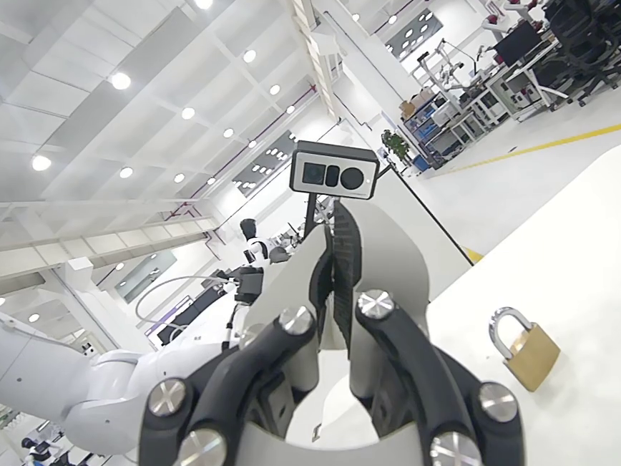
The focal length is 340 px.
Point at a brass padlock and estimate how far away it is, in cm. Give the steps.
Position in the image: (526, 352)
Edges: (504, 361), (541, 327)
Size in pixels = √((541 − 504)² + (361 − 327)²) = 50 px
Actual size ≈ 4.2 cm
Depth = focal length × actual size / size in pixels = 340 × 4.2 / 50 = 28.6 cm
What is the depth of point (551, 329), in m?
0.312
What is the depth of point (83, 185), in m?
4.587
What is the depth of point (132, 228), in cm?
603.3
